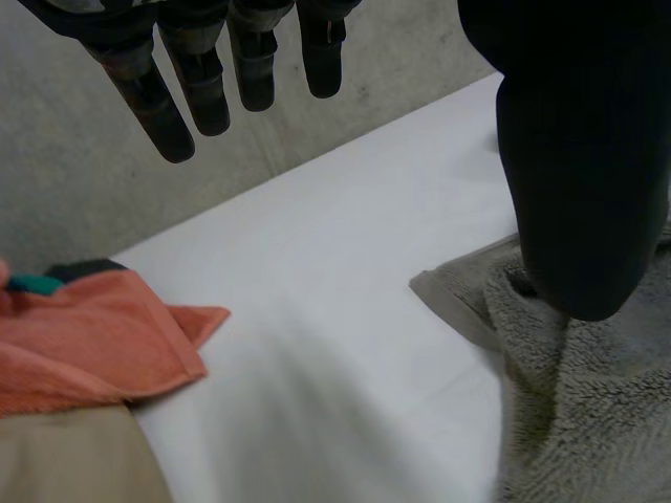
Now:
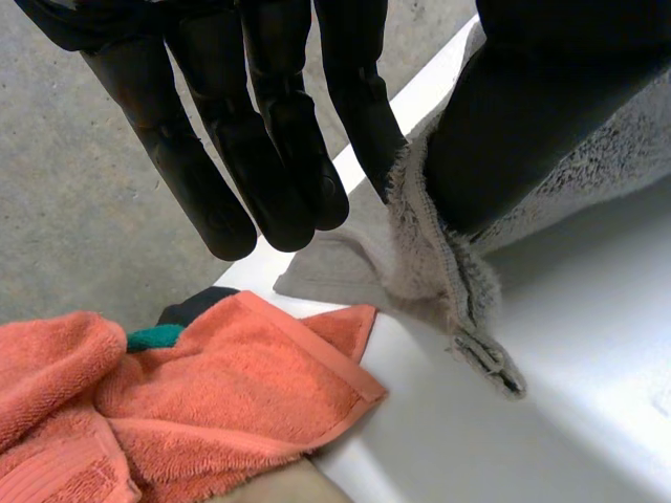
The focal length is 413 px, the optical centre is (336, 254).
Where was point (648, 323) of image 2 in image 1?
[384, 367]
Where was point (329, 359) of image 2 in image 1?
[175, 340]
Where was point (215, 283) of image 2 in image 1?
[110, 257]
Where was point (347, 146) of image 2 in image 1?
[271, 179]
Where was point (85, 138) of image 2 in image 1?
[32, 92]
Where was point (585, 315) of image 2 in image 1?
[354, 354]
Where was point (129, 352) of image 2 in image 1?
[6, 290]
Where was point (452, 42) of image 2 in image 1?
[383, 128]
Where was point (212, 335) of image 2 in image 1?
[87, 297]
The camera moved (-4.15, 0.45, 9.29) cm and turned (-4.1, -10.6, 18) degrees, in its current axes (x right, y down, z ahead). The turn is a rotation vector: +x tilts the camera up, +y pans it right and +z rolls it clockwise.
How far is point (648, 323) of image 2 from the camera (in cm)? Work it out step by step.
Match in image 1: (384, 367)
Lens distortion: small
With the camera's turn undone = (384, 367) rotated by (4.1, 10.6, -18) degrees = (491, 308)
Disparity in x = 491 - 648 = -157 px
Pixels from centre = 491 - 336 = 155 px
Depth = (focal length * move right - pixels from centre * move ahead) / disparity = (413 * (-4.15) - 155 * 9.29) / (-157) = (-1713.95 - 1439.95) / (-157) = -3153.9 / (-157) = 20.1 cm
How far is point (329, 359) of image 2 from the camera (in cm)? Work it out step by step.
Match in image 1: (175, 340)
Lens distortion: small
With the camera's turn undone = (175, 340) rotated by (4.1, 10.6, -18) degrees = (286, 338)
Disparity in x = 286 - 329 = -43 px
Pixels from centre = 286 - 336 = -50 px
Depth = (focal length * move right - pixels from centre * move ahead) / disparity = (413 * (-4.15) - (-50) * 9.29) / (-43) = (-1713.95 - (-464.5)) / (-43) = -1249.45 / (-43) = 29.1 cm
